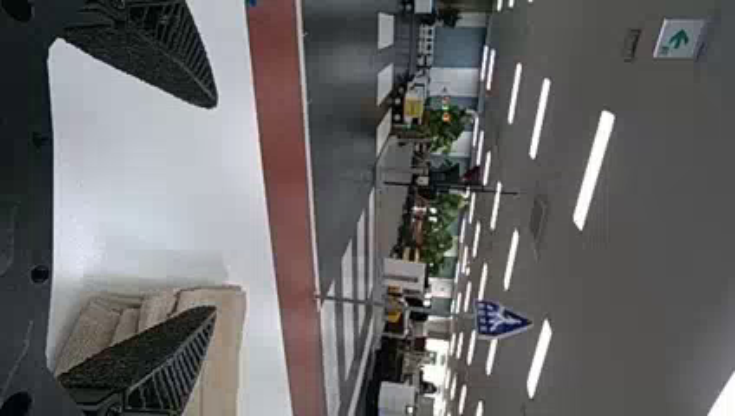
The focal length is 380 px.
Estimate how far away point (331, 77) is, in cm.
376.2
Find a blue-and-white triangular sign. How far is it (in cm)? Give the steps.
Pixel: (500, 319)
Opposite edges: (475, 319), (527, 319)
Span in the image = 527 - 475 = 52 px
Real span: about 44.4 cm
Distance = focal length * real span / span in the image = 380 * 44.4 / 52 = 324.5 cm
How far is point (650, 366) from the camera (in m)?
2.670
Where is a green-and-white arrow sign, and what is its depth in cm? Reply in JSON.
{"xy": [678, 39], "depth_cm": 237.3}
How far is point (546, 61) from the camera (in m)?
5.936
